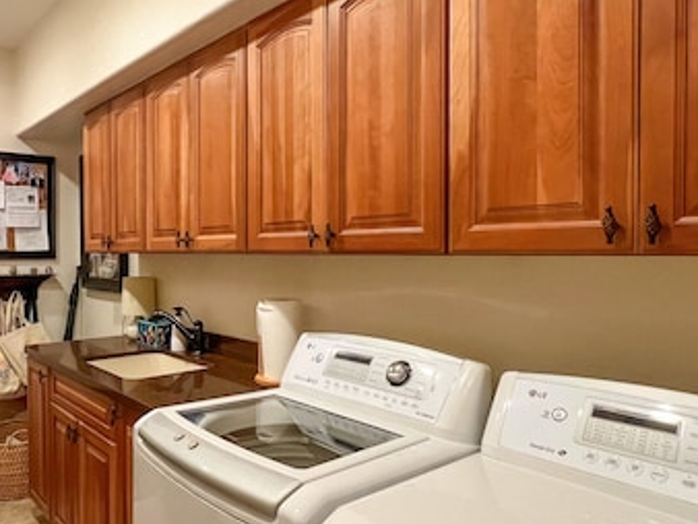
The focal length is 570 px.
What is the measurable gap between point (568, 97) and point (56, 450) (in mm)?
2301

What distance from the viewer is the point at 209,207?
6.90 ft

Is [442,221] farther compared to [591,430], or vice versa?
[442,221]

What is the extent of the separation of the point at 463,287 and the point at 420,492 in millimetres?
835

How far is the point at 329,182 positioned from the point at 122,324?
2.03m

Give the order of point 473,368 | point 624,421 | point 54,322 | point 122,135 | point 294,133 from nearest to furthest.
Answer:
1. point 624,421
2. point 473,368
3. point 294,133
4. point 122,135
5. point 54,322

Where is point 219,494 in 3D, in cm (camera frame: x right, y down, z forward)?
(-25, 45, 104)

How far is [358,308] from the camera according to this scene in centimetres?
200

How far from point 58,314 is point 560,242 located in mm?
3414

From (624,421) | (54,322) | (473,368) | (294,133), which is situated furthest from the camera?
(54,322)

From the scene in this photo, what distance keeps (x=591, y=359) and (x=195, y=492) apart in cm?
102

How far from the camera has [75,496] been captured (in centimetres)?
210

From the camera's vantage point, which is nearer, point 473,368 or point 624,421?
point 624,421

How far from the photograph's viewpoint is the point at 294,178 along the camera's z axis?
1781mm

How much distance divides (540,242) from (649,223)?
19cm

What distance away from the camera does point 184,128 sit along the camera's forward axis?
88.4 inches

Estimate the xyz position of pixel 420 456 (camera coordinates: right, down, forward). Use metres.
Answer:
(0.14, 0.41, 1.18)

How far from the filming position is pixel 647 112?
115 centimetres

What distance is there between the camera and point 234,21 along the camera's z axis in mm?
1972

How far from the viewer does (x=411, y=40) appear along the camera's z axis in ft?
4.92

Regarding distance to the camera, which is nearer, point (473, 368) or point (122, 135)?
point (473, 368)

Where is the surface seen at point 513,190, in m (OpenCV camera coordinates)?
(0.33, -0.14, 1.30)

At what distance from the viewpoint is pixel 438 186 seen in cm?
142
